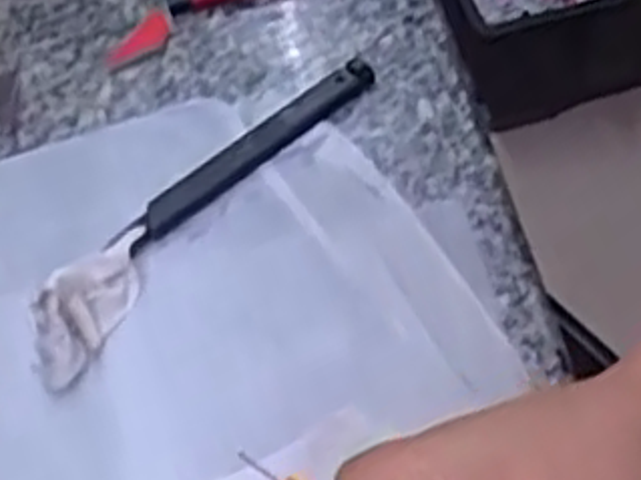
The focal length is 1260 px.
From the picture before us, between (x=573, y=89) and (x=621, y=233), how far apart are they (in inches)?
8.52

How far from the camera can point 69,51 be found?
2.116 feet

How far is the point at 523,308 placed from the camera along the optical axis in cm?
49.5

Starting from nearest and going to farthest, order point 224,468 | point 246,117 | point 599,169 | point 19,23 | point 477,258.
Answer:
point 224,468 < point 477,258 < point 246,117 < point 19,23 < point 599,169

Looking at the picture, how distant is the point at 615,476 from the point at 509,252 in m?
0.255

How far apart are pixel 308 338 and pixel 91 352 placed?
83mm

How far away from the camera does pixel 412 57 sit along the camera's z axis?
1.991 ft

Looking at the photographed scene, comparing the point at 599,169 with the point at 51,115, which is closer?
the point at 51,115

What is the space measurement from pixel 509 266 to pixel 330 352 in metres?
0.083

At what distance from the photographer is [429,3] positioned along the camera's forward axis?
63.6 cm

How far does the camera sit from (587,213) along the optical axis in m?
1.735

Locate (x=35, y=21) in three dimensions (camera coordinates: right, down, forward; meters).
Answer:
(-0.149, -0.115, 0.671)

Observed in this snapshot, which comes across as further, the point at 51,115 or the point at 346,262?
the point at 51,115

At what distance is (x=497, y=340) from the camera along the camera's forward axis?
0.486 meters

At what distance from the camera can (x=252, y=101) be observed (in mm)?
597

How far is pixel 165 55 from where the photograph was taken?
2.070 ft

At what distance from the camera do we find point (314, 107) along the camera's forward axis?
1.916ft

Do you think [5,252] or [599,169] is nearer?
[5,252]

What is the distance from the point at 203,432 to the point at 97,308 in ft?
0.249

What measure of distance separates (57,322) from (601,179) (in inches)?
53.81

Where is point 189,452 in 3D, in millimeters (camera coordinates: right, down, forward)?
(-47, 76, 460)

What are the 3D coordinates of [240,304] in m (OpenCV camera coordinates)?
(-0.032, 0.026, 0.513)

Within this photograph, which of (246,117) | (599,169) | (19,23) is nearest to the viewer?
(246,117)
